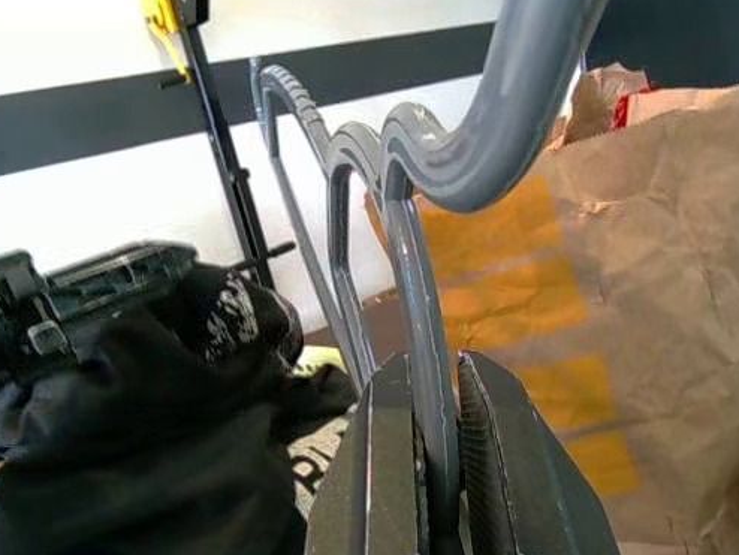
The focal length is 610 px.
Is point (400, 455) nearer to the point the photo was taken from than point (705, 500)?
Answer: Yes.
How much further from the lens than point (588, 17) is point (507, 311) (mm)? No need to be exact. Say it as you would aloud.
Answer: Two hundred thirty-four millimetres.
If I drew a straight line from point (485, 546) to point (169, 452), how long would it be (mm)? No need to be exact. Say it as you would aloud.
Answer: Two hundred seventy-eight millimetres.
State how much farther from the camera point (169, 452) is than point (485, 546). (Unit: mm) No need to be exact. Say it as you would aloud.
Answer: Two hundred forty-four millimetres.
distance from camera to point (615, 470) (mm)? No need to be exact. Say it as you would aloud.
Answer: Two hundred eighty-two millimetres.
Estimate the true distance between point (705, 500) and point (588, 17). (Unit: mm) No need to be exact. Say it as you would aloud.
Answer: Three hundred ten millimetres.
